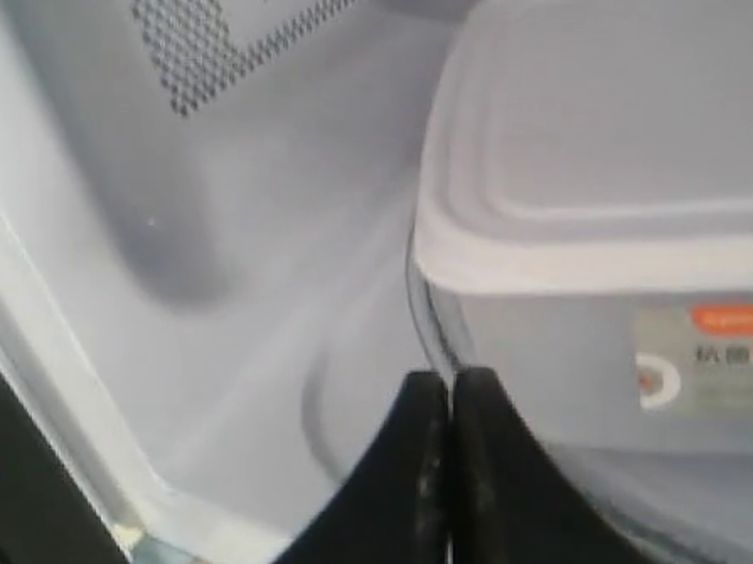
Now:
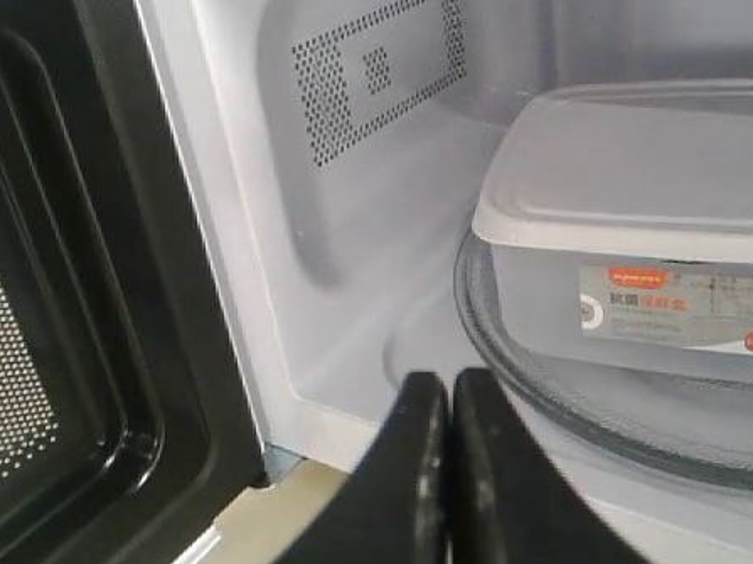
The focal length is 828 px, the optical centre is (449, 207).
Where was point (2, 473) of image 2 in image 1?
out of view
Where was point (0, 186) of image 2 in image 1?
out of view
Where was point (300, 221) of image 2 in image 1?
[150, 208]
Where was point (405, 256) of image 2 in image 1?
[336, 233]
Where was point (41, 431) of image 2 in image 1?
out of view
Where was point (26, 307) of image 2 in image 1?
out of view
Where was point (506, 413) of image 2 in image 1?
on the gripper
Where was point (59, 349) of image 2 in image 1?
out of view
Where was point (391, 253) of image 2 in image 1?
[314, 231]
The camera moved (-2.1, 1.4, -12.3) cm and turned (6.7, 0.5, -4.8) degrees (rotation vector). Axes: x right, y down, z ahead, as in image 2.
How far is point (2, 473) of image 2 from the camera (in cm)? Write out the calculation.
Same point in image 1: out of view, so can't triangulate
Estimated depth: about 25.9 cm
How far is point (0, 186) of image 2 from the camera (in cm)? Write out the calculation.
Same point in image 1: out of view, so can't triangulate
Estimated depth: about 24.4 cm
